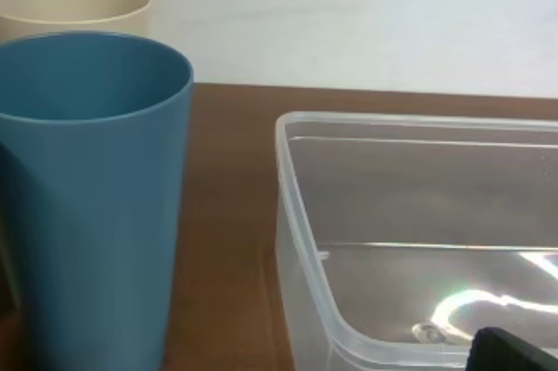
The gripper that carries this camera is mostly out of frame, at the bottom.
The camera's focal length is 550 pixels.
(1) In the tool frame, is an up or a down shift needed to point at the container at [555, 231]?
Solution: Down
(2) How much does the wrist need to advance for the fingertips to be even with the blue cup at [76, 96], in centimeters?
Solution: About 17.6 centimeters
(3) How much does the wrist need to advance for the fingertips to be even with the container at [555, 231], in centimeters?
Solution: About 25.7 centimeters
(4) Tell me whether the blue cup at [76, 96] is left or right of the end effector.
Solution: Left
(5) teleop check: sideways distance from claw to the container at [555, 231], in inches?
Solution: Right 9.7 inches
